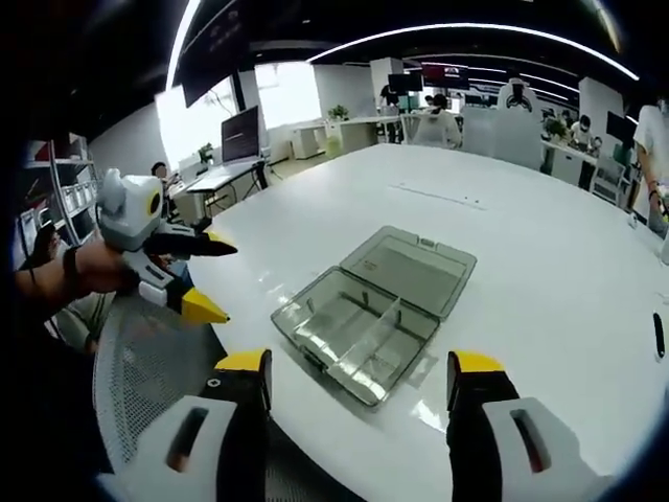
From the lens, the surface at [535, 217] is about 42 cm away.
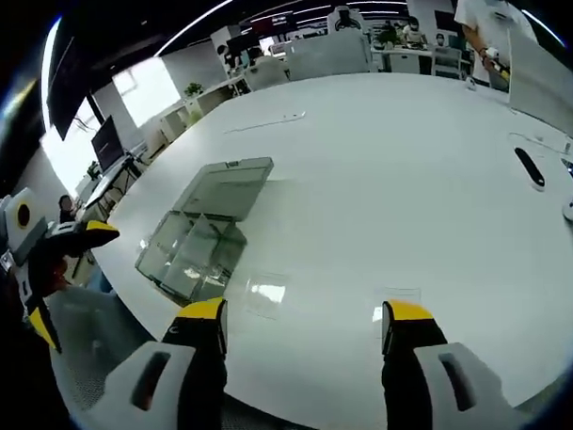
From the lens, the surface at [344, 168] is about 30 cm away.
